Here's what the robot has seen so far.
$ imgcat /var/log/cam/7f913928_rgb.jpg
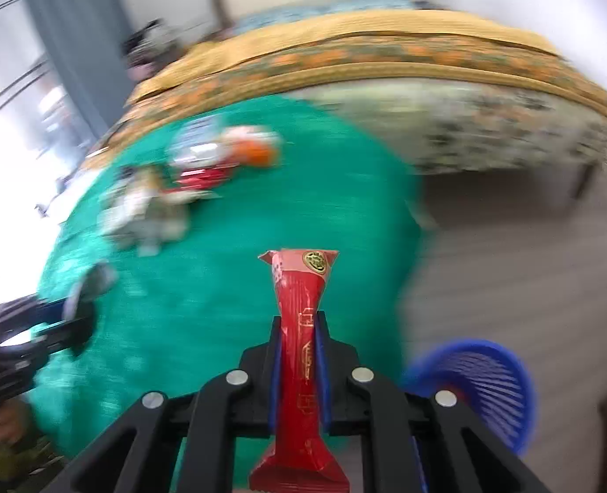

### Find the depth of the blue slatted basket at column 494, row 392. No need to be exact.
14 inches.

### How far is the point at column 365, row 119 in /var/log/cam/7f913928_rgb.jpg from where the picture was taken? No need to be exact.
The depth is 21 inches.

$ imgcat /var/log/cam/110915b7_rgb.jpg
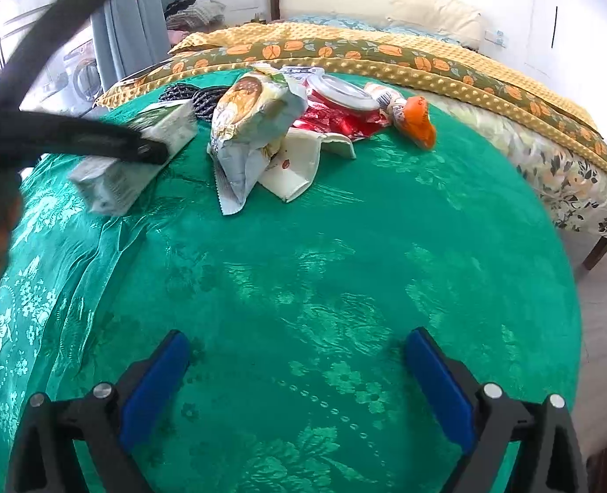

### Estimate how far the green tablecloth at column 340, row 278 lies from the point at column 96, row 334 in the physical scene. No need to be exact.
approx 5 inches

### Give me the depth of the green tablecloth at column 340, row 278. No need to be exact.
The depth is 5 inches.

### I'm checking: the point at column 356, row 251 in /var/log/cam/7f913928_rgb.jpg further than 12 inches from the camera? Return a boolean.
False

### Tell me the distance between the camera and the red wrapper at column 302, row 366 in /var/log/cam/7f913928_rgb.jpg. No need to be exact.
4 inches.

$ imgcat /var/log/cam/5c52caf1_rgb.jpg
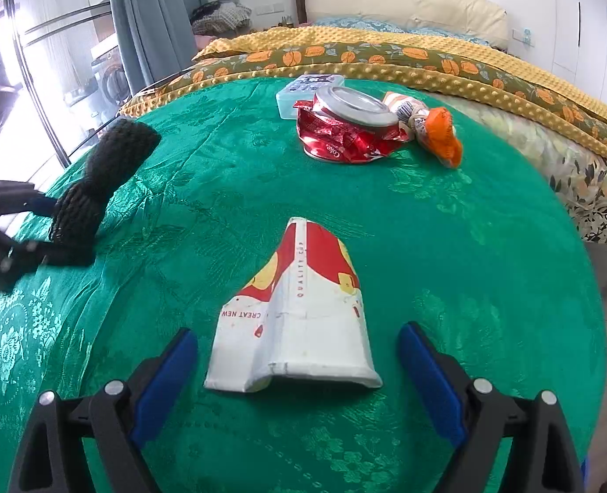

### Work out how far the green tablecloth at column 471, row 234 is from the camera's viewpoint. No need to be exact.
Maybe 6 inches.

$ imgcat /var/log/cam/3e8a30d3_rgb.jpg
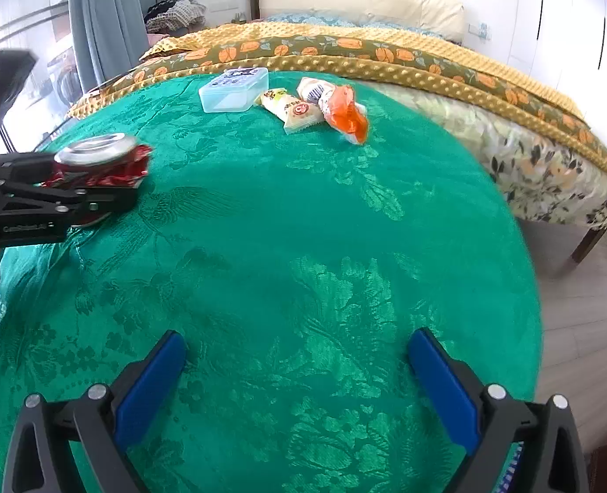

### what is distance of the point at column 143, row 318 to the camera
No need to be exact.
Around 4 inches.

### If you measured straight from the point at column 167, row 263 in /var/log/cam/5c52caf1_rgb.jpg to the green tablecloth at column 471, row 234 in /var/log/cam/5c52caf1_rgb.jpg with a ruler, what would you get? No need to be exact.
Around 7 inches, point to point.

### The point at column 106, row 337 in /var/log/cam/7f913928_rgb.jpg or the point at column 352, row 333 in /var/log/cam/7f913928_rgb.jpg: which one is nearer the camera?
That would be the point at column 352, row 333 in /var/log/cam/7f913928_rgb.jpg.

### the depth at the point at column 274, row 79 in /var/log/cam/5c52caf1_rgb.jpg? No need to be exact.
Close to 15 inches.

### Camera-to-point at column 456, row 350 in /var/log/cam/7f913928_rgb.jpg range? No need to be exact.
It's 14 inches away.

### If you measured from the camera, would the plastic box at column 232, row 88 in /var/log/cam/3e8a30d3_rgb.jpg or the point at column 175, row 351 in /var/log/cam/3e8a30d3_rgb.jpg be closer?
Going with the point at column 175, row 351 in /var/log/cam/3e8a30d3_rgb.jpg.

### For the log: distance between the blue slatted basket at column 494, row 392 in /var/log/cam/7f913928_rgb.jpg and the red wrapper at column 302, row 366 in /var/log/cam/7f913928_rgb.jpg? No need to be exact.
Somewhere around 19 inches.

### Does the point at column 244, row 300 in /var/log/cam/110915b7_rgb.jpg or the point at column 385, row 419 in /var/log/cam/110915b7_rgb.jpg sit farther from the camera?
The point at column 244, row 300 in /var/log/cam/110915b7_rgb.jpg is more distant.

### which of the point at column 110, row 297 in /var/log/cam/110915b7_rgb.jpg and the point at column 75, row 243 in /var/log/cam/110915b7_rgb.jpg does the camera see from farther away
The point at column 75, row 243 in /var/log/cam/110915b7_rgb.jpg, it's more distant.

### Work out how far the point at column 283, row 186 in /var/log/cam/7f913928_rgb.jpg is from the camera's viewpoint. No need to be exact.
Maybe 12 inches.

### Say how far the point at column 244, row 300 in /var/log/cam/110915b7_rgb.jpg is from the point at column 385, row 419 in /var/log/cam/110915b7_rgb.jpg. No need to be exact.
About 3 inches.

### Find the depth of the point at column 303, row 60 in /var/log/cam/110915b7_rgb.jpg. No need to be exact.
Maybe 16 inches.

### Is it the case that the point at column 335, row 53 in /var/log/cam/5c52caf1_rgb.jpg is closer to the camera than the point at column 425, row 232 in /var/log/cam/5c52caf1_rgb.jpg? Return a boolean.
False

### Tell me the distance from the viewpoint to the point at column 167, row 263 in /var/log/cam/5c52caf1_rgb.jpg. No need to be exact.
About 6 inches from the camera.

